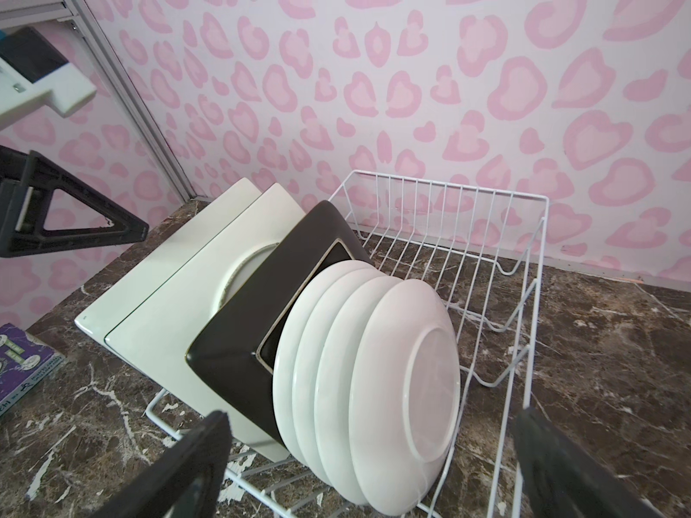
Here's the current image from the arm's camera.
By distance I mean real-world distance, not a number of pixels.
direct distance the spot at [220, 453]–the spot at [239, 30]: 23.3 inches.
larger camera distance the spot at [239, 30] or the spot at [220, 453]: The spot at [239, 30].
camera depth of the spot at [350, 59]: 17.5 inches.
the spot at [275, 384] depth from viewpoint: 9.5 inches.
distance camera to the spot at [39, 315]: 25.7 inches.
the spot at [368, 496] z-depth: 8.6 inches.
